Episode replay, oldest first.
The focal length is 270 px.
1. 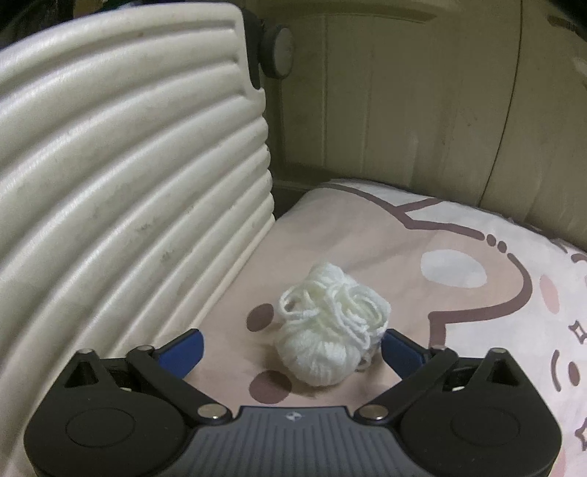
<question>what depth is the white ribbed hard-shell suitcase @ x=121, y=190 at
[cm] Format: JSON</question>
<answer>{"result_cm": 10.0}</answer>
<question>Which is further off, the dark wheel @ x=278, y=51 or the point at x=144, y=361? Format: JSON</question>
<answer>{"result": "dark wheel @ x=278, y=51"}</answer>
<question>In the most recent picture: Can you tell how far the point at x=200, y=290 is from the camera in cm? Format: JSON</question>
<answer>{"result_cm": 18.2}</answer>
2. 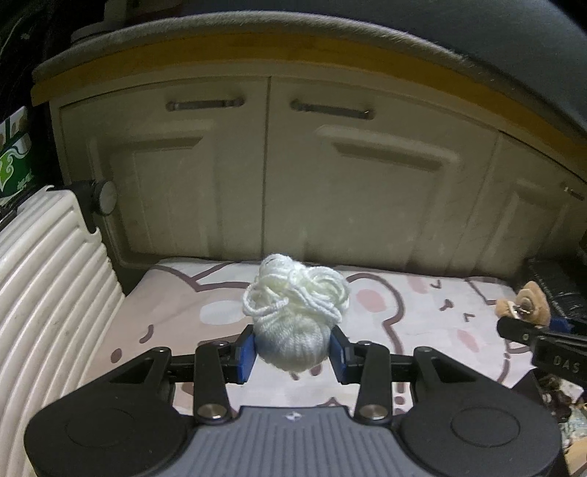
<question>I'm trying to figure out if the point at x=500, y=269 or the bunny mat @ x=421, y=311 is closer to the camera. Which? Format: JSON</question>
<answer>{"result": "bunny mat @ x=421, y=311"}</answer>
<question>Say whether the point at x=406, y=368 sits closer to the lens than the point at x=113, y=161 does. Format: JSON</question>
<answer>{"result": true}</answer>
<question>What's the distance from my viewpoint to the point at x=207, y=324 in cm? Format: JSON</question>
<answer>{"result_cm": 34.7}</answer>
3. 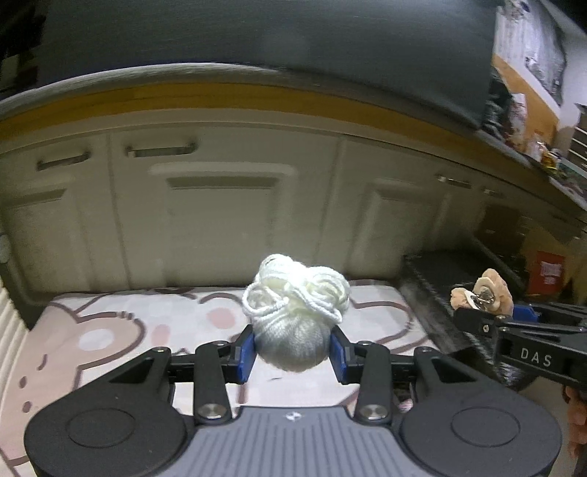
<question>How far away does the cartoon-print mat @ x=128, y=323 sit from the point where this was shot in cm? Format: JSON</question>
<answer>{"result_cm": 38.0}</answer>
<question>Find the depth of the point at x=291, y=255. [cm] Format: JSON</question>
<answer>{"result_cm": 49.6}</answer>
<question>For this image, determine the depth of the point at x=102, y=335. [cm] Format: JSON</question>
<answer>{"result_cm": 34.9}</answer>
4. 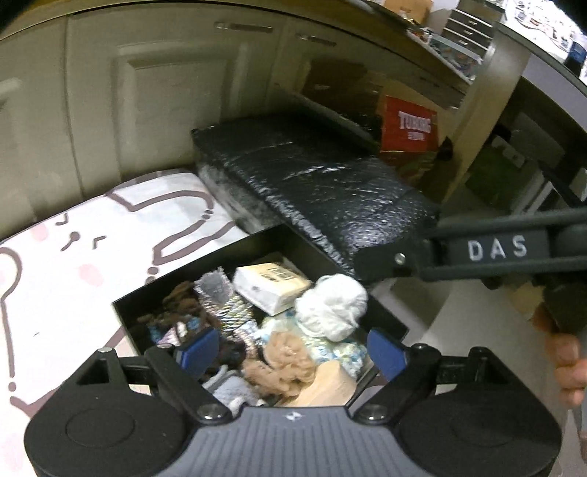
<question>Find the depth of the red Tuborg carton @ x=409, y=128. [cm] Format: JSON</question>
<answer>{"result_cm": 46.8}</answer>
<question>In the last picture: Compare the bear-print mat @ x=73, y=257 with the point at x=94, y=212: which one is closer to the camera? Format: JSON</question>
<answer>{"result": "bear-print mat @ x=73, y=257"}</answer>
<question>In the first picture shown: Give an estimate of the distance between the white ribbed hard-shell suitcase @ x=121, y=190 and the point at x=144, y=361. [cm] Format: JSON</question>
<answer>{"result_cm": 7.2}</answer>
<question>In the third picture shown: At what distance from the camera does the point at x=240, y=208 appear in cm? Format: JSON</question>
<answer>{"result_cm": 41.7}</answer>
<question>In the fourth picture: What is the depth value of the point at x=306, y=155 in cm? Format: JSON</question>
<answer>{"result_cm": 37.5}</answer>
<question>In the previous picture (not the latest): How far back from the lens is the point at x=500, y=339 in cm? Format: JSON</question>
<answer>{"result_cm": 11.9}</answer>
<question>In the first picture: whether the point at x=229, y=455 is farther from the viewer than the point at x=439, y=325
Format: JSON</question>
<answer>{"result": false}</answer>
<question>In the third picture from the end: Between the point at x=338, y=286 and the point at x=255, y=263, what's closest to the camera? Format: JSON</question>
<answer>{"result": "point at x=338, y=286"}</answer>
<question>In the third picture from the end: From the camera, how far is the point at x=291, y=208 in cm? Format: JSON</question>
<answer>{"result_cm": 40.3}</answer>
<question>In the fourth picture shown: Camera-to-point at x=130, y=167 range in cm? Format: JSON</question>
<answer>{"result_cm": 36.3}</answer>
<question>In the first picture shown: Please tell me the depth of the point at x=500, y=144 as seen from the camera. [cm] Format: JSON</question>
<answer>{"result_cm": 20.6}</answer>
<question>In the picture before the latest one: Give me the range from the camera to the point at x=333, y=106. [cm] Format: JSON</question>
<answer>{"result_cm": 32.2}</answer>
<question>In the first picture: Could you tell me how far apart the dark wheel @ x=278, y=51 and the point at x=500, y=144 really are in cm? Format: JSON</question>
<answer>{"result_cm": 23.8}</answer>
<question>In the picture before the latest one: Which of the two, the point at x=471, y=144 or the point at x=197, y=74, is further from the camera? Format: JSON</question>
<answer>{"result": "point at x=471, y=144"}</answer>
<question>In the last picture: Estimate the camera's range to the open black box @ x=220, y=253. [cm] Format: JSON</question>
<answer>{"result_cm": 25.3}</answer>
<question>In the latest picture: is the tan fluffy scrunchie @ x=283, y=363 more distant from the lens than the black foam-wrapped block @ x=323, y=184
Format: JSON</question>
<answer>{"result": false}</answer>
